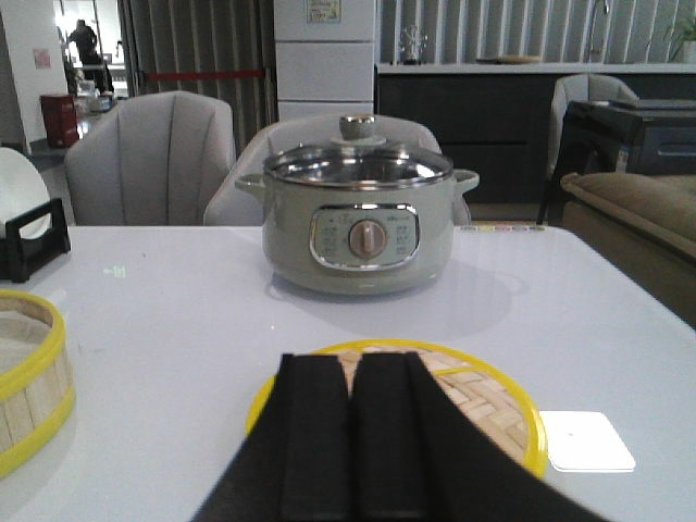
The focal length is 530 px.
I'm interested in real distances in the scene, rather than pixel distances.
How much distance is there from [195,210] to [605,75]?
244.1 cm

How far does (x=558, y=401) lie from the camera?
1.479ft

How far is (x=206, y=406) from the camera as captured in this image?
444 mm

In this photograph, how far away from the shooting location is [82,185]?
1.459 meters

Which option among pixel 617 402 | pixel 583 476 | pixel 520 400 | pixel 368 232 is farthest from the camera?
pixel 368 232

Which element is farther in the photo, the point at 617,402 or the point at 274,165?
the point at 274,165

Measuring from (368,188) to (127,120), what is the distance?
1173 mm

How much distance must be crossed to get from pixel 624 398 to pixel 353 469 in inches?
17.60

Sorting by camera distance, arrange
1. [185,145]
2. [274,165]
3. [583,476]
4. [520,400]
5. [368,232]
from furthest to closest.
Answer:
[185,145] > [274,165] > [368,232] > [520,400] > [583,476]

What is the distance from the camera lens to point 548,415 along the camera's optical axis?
1.422 feet

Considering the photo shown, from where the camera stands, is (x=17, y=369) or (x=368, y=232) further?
(x=368, y=232)

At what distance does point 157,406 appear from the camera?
1.455 feet

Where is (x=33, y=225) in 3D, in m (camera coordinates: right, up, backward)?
(-0.410, 0.030, -0.711)

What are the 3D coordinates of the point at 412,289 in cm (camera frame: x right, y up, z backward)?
(8.4, -5.1, -66.0)

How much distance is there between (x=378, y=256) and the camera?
58.1cm

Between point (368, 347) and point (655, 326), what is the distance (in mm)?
322

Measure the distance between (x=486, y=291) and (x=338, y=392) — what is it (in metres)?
0.578

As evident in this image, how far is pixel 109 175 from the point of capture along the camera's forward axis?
1501 mm

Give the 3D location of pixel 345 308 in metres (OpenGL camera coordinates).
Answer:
(0.001, -0.069, -0.612)

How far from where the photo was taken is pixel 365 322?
0.581 meters

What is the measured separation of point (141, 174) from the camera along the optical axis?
1.527 m

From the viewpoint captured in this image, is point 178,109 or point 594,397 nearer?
point 594,397

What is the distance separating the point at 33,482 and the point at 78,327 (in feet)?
0.747
